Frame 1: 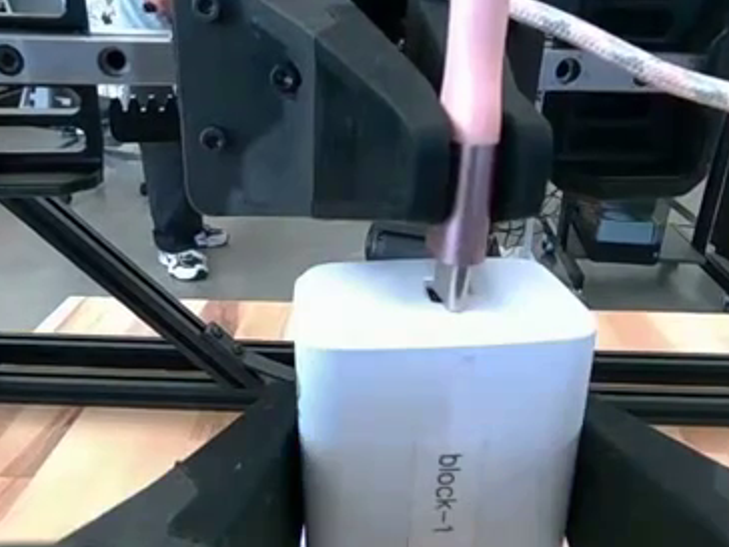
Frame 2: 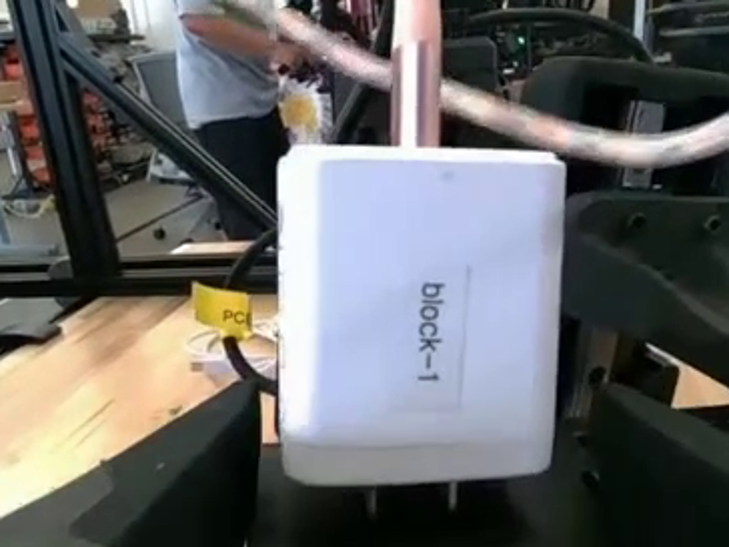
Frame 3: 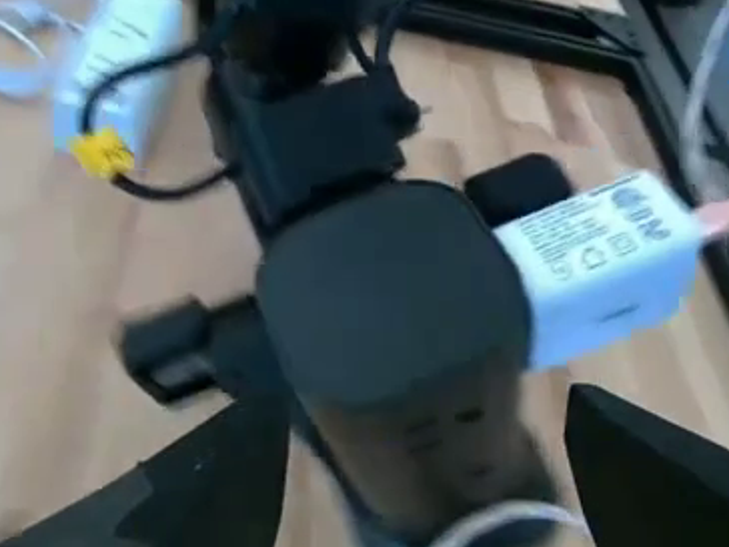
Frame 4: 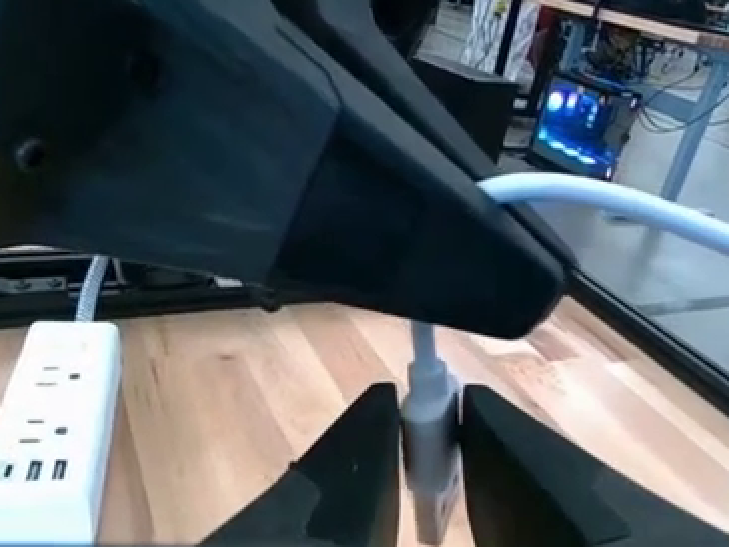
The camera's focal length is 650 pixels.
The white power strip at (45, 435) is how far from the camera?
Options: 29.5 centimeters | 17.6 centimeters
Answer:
29.5 centimeters
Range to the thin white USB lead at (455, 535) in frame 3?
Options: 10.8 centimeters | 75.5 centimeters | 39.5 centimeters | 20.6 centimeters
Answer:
20.6 centimeters
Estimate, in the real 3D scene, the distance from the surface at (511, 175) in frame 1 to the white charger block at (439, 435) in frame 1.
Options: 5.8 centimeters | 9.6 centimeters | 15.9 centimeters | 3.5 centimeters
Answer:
3.5 centimeters
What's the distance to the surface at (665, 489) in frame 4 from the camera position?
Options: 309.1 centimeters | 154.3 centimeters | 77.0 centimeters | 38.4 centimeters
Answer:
38.4 centimeters
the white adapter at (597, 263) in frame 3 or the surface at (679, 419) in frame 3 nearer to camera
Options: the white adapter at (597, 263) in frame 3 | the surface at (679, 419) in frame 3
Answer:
the white adapter at (597, 263) in frame 3
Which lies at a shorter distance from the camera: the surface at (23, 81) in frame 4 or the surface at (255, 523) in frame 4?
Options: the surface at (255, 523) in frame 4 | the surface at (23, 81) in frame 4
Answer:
the surface at (255, 523) in frame 4
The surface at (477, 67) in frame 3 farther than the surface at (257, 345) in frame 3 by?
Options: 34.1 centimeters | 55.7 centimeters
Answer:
34.1 centimeters
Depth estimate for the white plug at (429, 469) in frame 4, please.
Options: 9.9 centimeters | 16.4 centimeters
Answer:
9.9 centimeters
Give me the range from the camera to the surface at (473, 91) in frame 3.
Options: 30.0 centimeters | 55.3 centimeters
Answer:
55.3 centimeters
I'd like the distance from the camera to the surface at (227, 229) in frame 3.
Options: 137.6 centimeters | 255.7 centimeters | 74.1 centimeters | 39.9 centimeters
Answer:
39.9 centimeters
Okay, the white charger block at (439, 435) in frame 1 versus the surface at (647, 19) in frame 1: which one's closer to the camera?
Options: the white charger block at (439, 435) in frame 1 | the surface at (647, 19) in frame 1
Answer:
the white charger block at (439, 435) in frame 1
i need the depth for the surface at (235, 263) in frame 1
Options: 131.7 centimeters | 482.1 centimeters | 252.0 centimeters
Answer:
252.0 centimeters
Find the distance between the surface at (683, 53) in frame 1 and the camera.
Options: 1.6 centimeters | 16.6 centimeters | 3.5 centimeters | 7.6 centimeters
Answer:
16.6 centimeters
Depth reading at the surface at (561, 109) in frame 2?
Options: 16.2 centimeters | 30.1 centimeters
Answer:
16.2 centimeters
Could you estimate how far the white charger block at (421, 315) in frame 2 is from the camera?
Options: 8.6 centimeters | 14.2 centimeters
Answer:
8.6 centimeters
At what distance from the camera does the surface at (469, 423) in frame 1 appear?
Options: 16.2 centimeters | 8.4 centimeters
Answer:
8.4 centimeters
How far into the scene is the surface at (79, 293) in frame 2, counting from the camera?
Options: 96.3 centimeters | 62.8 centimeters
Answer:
62.8 centimeters
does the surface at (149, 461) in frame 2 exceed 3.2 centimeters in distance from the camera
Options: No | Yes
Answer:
Yes
